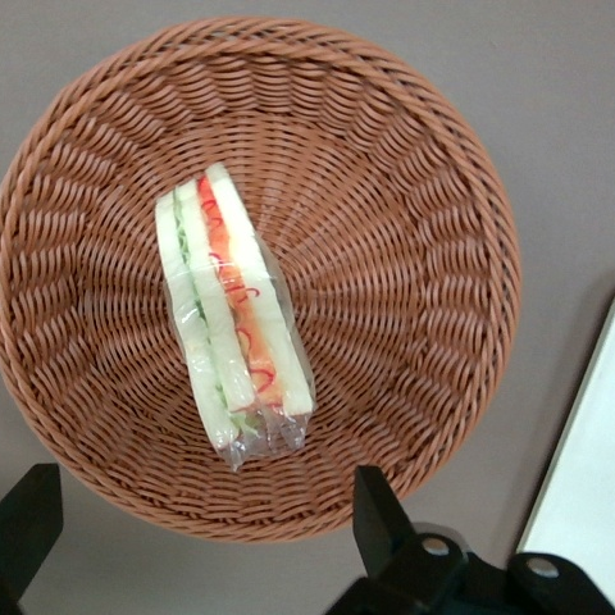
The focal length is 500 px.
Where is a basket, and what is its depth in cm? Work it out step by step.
Pixel: (411, 191)
Edges: (12, 393), (490, 163)
Span in pixels = √((490 − 12)² + (393 − 163)²) = 530 px
Real span ≈ 28.8 cm
Depth = focal length × real span ÷ span in pixels = 500 × 28.8 ÷ 530 = 27.2 cm
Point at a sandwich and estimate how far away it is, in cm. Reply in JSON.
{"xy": [231, 320], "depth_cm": 22.6}
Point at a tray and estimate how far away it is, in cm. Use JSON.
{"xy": [605, 487], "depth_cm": 34.9}
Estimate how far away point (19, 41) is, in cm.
29.2
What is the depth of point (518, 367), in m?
0.332
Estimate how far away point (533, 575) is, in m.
0.093
